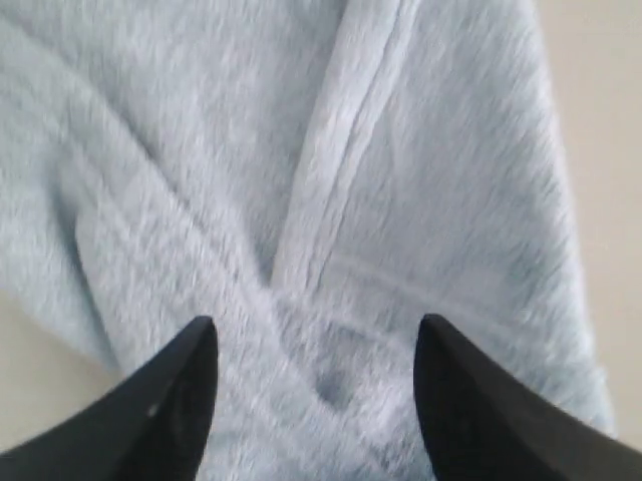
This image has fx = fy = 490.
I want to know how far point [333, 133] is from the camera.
19.1 centimeters
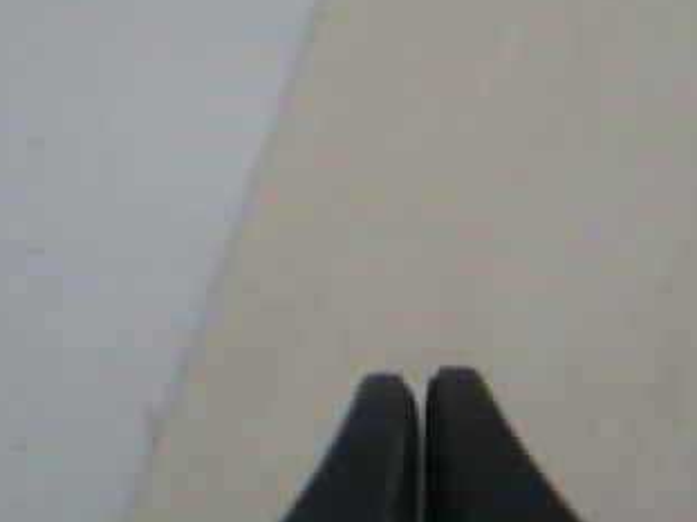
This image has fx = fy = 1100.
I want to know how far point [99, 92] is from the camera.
45.2 centimeters
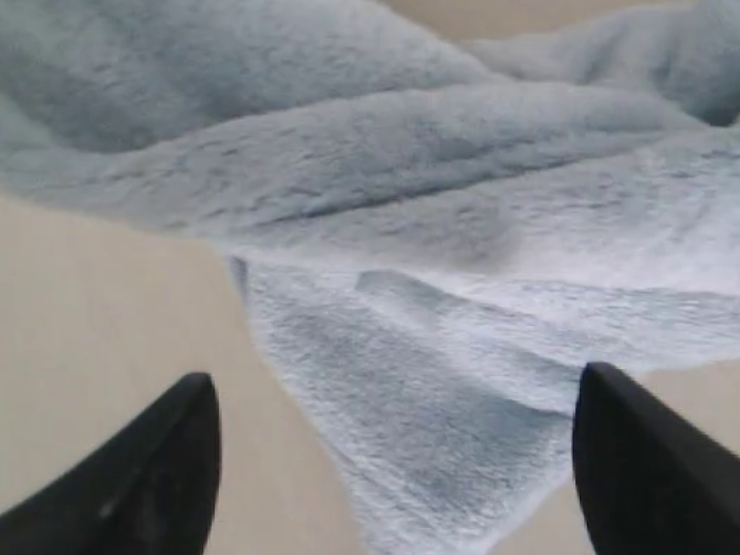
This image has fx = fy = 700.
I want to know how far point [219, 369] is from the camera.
27.8 centimeters
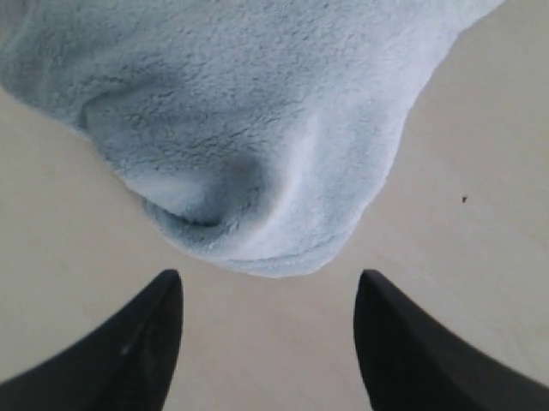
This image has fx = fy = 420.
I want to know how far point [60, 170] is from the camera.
21.0 centimeters
